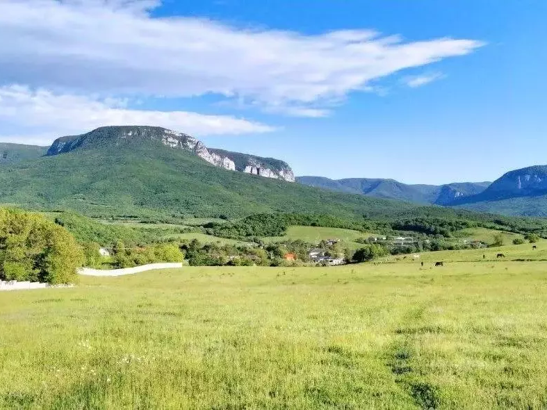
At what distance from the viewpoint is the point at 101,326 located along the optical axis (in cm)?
2065

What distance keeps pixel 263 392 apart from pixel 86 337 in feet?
33.5

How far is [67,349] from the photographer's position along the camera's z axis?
51.7 feet

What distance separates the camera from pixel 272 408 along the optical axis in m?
9.67

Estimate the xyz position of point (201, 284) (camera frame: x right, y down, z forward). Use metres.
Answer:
(-8.18, 9.01, 53.23)

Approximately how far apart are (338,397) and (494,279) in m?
37.9

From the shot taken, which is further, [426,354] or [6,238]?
[6,238]

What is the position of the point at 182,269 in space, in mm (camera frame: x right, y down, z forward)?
(-15087, 10671, 77961)

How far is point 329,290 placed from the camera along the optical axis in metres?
39.5

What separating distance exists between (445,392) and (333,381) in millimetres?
2596

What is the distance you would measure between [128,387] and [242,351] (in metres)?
4.78

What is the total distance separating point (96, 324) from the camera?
21.5 meters

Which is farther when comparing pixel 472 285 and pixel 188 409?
pixel 472 285

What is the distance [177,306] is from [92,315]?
525 cm

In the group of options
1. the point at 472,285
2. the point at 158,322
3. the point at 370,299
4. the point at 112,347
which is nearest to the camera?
the point at 112,347

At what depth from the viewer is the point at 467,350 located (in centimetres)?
1466

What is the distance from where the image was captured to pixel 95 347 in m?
16.3

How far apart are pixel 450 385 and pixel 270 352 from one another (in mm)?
5523

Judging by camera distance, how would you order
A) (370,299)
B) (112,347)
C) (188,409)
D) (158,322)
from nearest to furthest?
(188,409) < (112,347) < (158,322) < (370,299)

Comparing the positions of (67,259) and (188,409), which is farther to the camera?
(67,259)

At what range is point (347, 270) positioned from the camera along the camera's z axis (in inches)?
2421

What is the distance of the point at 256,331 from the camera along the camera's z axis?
18.5 meters

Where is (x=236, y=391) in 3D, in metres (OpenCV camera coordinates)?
(-0.85, 4.29, 10.81)
